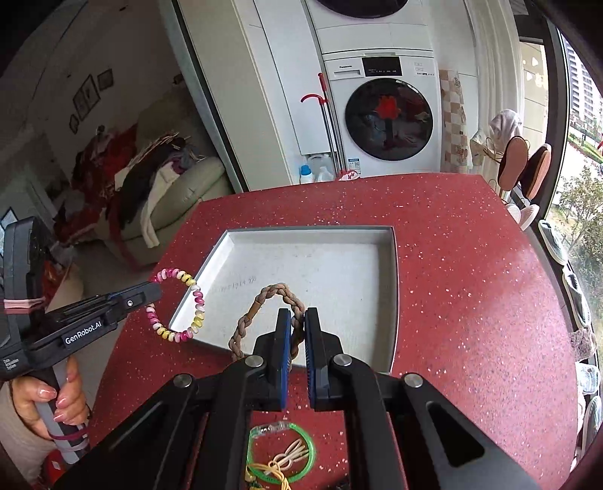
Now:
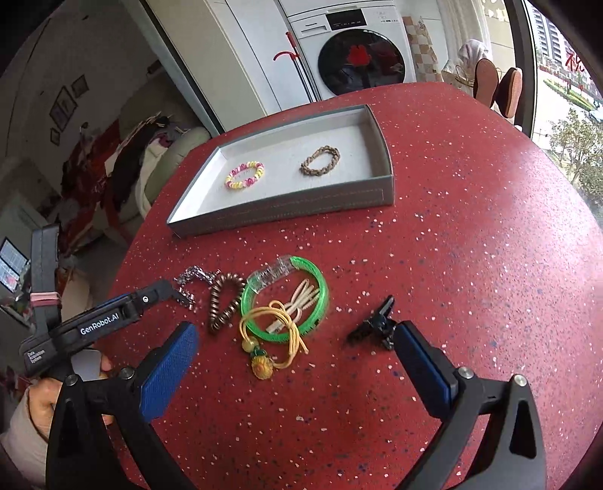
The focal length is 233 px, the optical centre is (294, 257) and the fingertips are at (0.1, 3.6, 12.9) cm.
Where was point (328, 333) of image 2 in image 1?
[310, 482]
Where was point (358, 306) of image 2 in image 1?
[337, 468]
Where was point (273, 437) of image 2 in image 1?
out of view
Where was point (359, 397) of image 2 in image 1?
out of view
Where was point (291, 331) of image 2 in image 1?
[282, 483]
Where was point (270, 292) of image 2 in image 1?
[268, 440]
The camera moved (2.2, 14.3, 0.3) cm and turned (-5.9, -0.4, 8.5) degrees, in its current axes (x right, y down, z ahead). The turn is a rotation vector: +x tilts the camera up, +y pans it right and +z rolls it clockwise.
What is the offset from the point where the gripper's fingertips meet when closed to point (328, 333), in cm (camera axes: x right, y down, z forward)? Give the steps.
Same point in image 1: (310, 482)
Lens distortion: too large to triangulate
Estimated depth ≈ 16.4 cm
Right of the camera ≈ 2.5 cm
Down from the camera ≈ 5.6 cm
Offset = (right, down, depth) − fingertips = (2.5, 5.6, 16.4) − (0.1, 3.6, 12.9) = (2.4, 2.0, 3.5) cm
Is that point where the fingertips would close? no
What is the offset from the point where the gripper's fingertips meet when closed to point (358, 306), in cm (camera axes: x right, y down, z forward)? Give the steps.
Same point in image 1: (337, 468)
Lens distortion: too large to triangulate
Estimated depth ≈ 16.8 cm
Right of the camera ≈ 4.8 cm
Down from the camera ≈ 3.7 cm
Offset = (right, down, depth) − fingertips = (4.8, 3.7, 16.8) − (0.1, 3.6, 12.9) = (4.7, 0.1, 3.9) cm
Is that point where the fingertips would close? no
